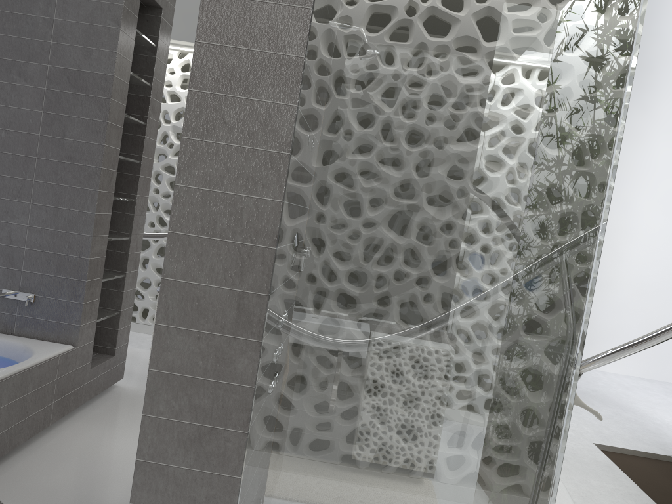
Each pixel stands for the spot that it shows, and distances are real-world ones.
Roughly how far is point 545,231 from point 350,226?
0.53 meters

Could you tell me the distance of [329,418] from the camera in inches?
65.0

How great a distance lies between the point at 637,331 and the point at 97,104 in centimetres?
793

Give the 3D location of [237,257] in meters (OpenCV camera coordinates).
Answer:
(-0.28, 0.02, 1.64)

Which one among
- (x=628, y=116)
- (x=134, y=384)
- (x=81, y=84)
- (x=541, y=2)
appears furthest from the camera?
(x=628, y=116)

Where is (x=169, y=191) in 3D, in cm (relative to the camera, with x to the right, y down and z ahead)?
(-182, -66, 635)

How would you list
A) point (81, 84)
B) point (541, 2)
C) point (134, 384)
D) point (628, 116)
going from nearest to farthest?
point (541, 2) < point (81, 84) < point (134, 384) < point (628, 116)

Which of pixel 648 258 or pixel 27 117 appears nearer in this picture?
pixel 27 117

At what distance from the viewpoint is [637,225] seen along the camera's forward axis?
8.36m

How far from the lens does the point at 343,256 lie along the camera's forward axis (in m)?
1.62

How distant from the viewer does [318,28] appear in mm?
1597

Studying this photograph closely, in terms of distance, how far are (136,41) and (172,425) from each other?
2953 mm

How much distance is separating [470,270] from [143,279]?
5.46 meters

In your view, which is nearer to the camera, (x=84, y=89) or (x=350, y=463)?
(x=350, y=463)

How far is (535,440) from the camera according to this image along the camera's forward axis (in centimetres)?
163

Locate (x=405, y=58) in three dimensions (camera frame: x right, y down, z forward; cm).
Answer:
(19, -53, 159)

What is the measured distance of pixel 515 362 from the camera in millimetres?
1618

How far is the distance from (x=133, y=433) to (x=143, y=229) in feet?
4.73

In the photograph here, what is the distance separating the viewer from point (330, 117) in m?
1.61

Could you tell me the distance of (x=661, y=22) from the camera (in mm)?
8204

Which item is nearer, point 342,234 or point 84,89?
point 342,234

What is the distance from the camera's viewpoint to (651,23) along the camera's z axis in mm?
8209

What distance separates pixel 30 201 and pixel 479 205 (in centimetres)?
283
